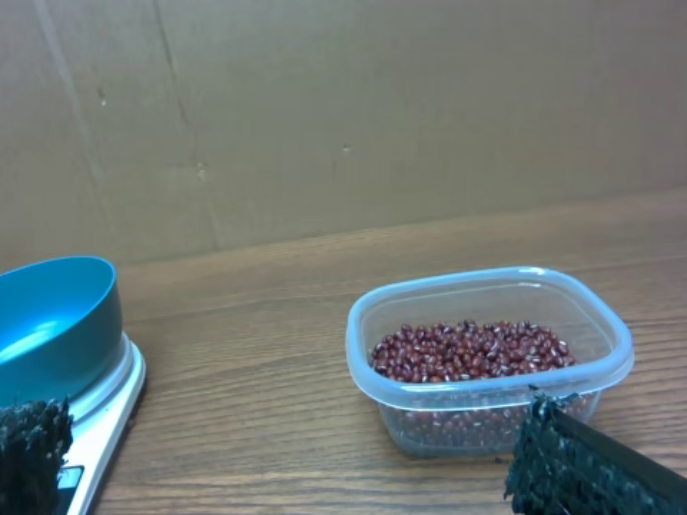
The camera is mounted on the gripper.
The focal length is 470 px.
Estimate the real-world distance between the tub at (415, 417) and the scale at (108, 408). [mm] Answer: 231 mm
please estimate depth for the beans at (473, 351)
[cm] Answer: 31.0 cm
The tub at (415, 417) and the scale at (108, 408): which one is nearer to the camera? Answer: The tub
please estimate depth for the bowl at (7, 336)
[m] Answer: 0.415 m
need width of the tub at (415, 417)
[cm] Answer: 15.2 cm
